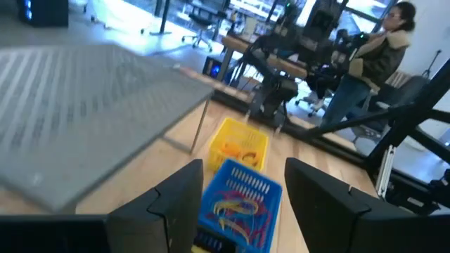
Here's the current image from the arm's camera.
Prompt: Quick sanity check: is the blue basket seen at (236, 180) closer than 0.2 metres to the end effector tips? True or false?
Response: false

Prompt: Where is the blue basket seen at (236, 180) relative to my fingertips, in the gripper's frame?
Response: right 0.008 metres / down 0.183 metres / forward 0.275 metres

